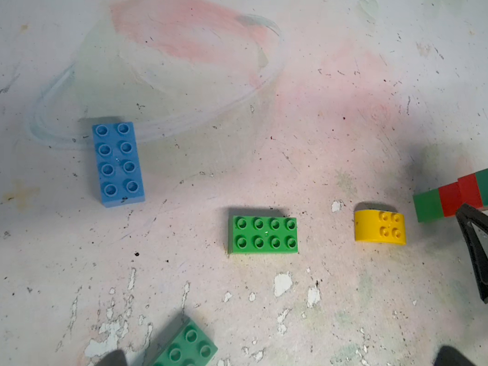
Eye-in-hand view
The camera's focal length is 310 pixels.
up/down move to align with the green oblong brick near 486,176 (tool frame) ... Down: 44 millimeters.
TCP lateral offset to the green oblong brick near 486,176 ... Right: 192 millimeters.
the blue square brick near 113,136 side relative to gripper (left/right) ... Left.
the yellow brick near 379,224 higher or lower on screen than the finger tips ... Higher.
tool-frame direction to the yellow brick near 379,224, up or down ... Down.
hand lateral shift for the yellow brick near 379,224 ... Right: 106 millimeters.
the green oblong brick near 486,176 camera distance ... 290 millimeters.
